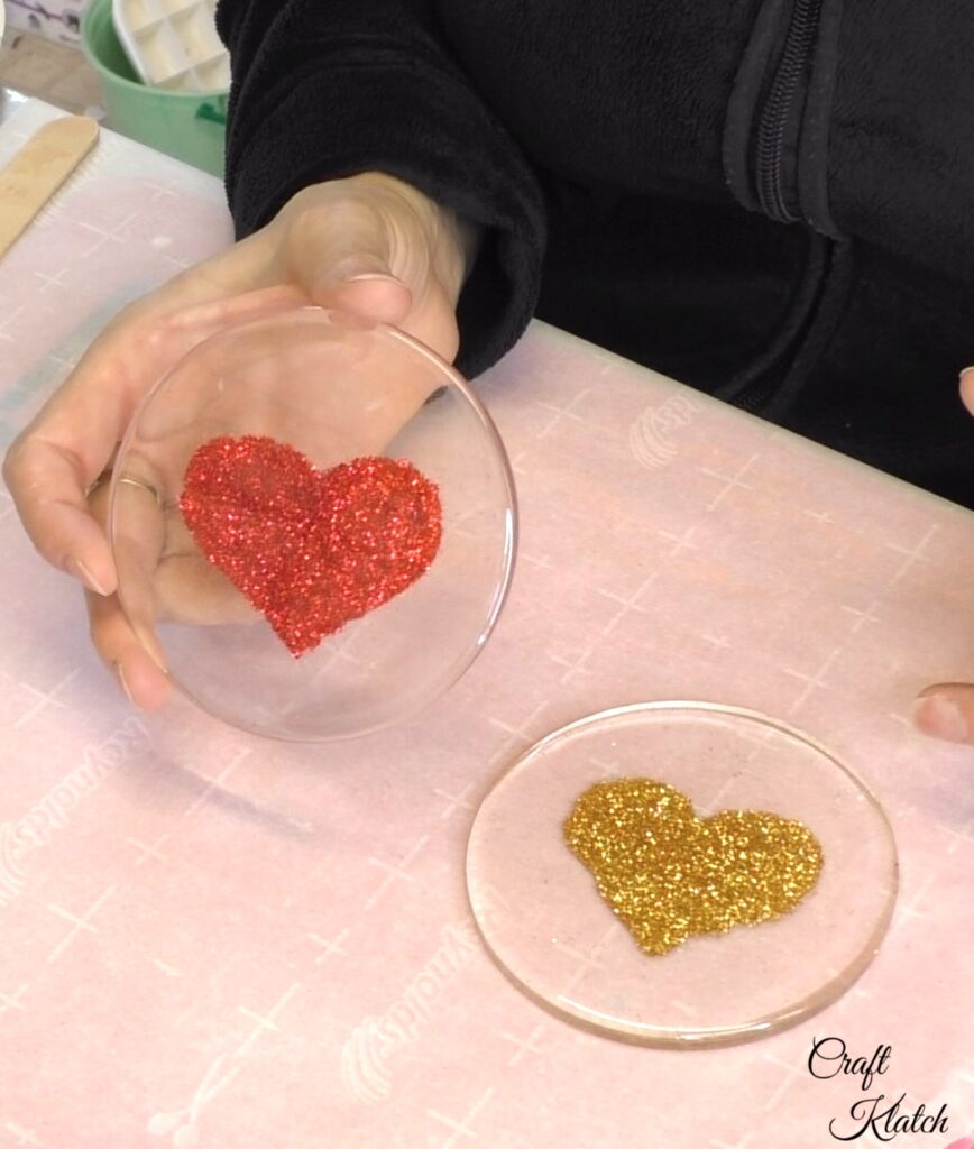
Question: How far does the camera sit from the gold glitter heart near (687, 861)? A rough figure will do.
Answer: about 53cm

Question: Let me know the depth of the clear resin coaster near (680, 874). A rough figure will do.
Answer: about 53cm

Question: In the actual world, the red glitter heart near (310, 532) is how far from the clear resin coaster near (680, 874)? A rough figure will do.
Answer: about 12cm

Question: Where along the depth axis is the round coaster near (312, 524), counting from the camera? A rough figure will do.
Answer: about 55cm

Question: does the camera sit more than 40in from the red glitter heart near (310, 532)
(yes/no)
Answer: no

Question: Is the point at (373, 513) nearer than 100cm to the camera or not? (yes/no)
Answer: yes

